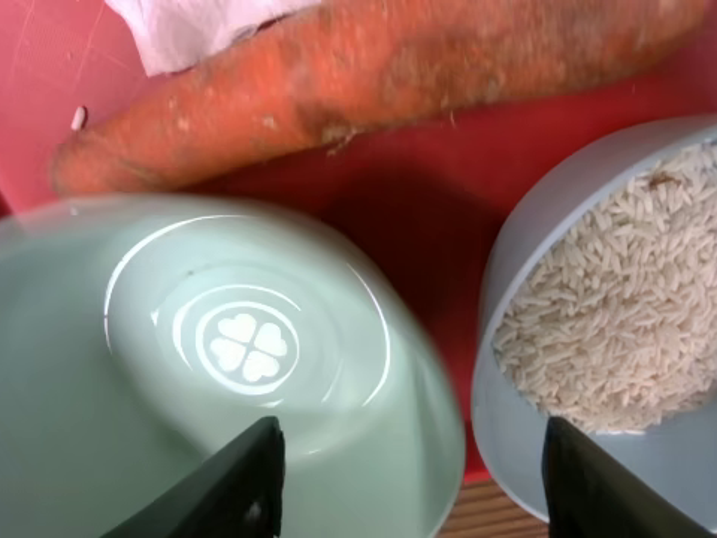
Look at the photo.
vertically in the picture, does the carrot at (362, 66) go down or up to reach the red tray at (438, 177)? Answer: Down.
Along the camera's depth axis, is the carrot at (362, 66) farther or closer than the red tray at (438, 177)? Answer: Closer.
